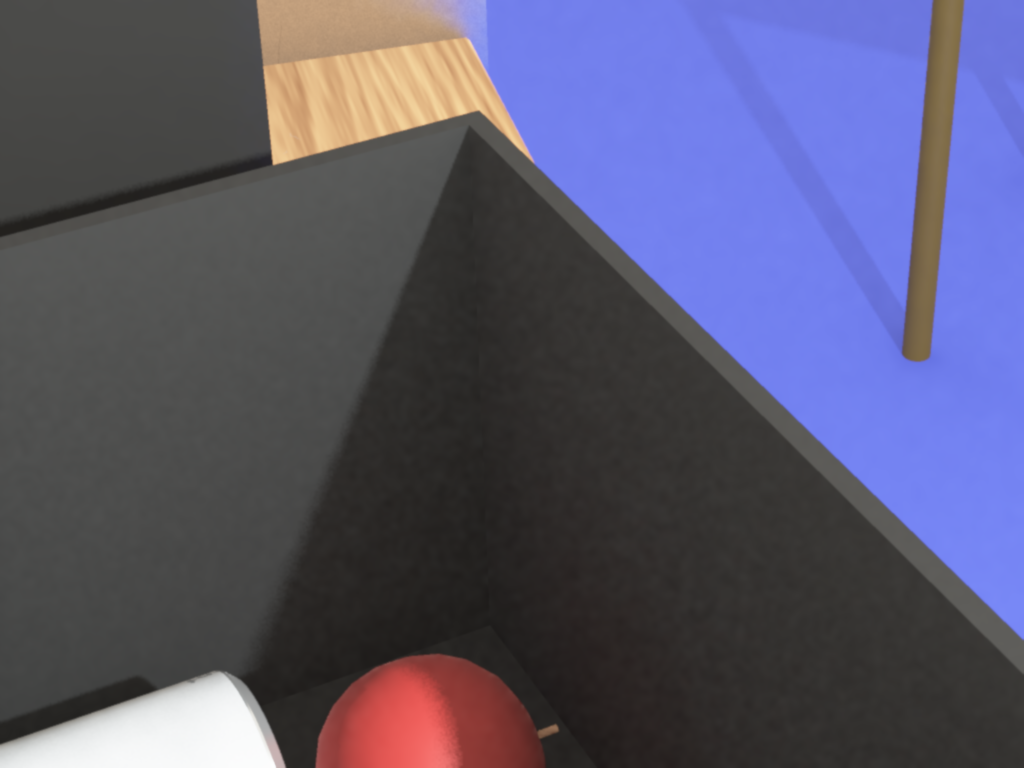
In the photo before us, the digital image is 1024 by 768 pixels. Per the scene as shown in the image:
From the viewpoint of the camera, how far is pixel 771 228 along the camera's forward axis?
246.8cm

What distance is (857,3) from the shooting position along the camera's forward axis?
2.890 meters

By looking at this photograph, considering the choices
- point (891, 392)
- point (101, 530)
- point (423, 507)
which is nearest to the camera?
point (101, 530)

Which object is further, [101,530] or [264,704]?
[264,704]

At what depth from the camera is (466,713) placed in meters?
0.738

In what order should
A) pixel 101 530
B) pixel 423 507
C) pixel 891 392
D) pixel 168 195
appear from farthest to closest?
pixel 891 392 → pixel 423 507 → pixel 101 530 → pixel 168 195

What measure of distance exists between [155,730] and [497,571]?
16.7 centimetres

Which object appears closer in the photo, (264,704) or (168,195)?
(168,195)

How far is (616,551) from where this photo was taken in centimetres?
74.8

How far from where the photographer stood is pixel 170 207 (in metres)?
0.723

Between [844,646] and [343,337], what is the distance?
23.2cm

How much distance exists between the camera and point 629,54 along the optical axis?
2796mm

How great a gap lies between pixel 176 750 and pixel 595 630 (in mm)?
147

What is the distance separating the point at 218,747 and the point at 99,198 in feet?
0.708

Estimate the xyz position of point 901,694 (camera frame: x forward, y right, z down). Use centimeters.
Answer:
(59.8, 10.0, 8.0)

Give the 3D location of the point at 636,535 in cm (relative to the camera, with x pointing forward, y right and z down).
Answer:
(72.9, 3.9, 4.7)

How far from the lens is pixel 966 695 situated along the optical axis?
568 millimetres

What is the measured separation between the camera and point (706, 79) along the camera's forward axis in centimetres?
274.0

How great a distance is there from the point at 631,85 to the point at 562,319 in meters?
2.030

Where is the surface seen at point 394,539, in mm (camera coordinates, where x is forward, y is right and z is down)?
(839, -42, 56)

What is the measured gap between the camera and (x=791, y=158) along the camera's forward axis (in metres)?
2.586

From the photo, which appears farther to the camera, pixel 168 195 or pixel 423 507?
pixel 423 507

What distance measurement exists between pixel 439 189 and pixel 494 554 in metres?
0.157
